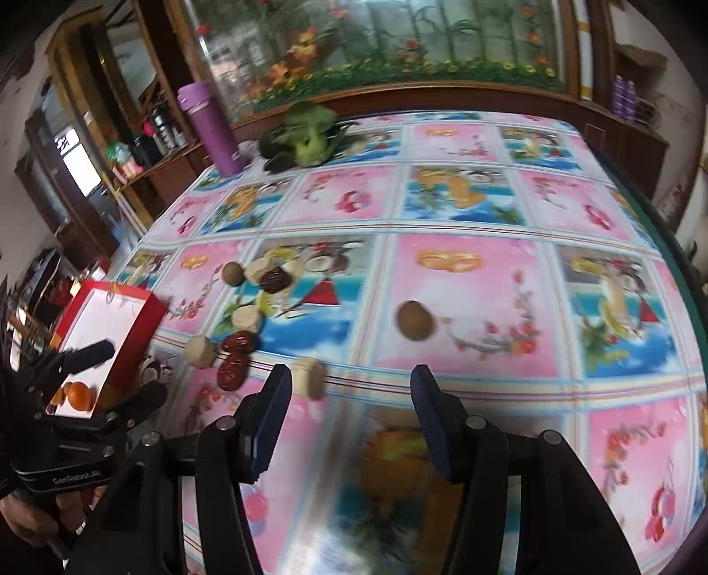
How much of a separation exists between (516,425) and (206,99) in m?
0.606

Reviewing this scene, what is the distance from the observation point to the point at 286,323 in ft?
0.674

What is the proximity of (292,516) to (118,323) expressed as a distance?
0.313 metres

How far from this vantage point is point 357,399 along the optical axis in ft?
0.513

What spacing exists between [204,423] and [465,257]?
0.238 meters

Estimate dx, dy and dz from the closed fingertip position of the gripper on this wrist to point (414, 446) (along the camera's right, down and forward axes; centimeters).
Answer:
(3.4, 4.4, 0.2)

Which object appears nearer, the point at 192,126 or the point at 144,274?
the point at 144,274

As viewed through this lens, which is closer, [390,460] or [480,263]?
[390,460]

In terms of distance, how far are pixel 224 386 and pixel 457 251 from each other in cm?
20.6

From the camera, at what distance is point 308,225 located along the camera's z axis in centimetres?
27.8

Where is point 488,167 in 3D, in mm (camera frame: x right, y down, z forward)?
(175, -169, 288)

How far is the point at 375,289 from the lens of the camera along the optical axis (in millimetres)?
206

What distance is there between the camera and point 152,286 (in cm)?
29.4

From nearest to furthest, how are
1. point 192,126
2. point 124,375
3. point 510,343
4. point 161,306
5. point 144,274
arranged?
point 510,343
point 124,375
point 161,306
point 144,274
point 192,126

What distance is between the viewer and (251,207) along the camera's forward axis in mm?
345

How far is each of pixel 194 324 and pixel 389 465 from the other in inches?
8.19

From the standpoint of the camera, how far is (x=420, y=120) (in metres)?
0.402

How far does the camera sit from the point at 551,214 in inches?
8.47

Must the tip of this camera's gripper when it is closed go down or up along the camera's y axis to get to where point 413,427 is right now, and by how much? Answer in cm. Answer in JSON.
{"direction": "down", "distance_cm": 3.5}

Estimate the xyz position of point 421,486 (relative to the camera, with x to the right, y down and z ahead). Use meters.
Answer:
(0.037, 0.099, 0.116)

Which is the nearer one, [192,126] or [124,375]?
[124,375]

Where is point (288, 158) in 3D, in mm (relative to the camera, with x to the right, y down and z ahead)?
(-99, -221, 381)

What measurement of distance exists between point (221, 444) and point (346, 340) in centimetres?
12.5

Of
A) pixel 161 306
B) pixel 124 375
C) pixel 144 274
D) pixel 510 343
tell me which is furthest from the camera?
pixel 144 274

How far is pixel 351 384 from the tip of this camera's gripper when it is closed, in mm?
38

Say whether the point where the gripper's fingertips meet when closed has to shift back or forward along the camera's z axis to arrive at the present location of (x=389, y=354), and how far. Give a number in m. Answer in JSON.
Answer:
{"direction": "forward", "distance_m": 0.041}

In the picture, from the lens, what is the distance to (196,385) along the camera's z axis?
185 mm
